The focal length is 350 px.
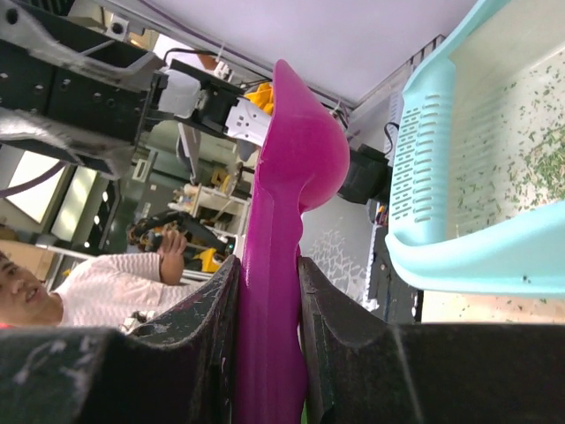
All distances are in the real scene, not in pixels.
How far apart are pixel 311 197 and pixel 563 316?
1.061ft

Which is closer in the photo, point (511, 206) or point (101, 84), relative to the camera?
point (101, 84)

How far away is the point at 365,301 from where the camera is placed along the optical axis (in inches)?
23.89

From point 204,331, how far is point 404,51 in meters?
0.768

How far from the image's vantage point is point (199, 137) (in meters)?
0.862

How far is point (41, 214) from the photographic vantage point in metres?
4.357

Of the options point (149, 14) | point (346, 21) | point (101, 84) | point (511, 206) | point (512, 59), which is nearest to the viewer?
point (101, 84)

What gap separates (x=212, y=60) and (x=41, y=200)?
15.263 feet

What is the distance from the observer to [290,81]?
171 millimetres

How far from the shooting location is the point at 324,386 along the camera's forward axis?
74 mm

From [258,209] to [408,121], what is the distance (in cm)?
40.1

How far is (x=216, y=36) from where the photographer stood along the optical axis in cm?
76.0

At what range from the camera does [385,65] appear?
2.448 ft

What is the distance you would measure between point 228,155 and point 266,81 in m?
4.122

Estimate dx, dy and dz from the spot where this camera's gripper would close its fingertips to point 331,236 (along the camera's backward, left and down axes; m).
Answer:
(-0.651, -0.117, 0.029)

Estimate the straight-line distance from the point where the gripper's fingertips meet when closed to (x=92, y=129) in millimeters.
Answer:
139

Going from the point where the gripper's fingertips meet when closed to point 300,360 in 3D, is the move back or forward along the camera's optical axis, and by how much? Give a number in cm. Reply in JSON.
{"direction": "back", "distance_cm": 4.1}

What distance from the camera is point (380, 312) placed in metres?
0.562

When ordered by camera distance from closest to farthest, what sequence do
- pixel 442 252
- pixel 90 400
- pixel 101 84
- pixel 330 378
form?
pixel 90 400, pixel 330 378, pixel 101 84, pixel 442 252

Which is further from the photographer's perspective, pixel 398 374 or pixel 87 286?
pixel 87 286

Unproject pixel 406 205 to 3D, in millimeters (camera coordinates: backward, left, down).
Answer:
(-430, -154, -12)

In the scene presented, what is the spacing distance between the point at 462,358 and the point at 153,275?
1183 mm

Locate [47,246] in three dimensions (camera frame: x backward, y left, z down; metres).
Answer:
(-3.324, 2.284, 0.302)

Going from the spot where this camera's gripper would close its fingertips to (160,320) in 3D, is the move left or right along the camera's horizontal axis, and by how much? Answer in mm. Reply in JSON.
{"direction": "left", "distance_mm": 25}

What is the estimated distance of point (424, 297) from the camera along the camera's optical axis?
19.41 inches

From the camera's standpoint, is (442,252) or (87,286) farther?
(87,286)

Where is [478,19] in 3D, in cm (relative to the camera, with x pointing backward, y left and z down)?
(-38.3, -22.0, -21.9)
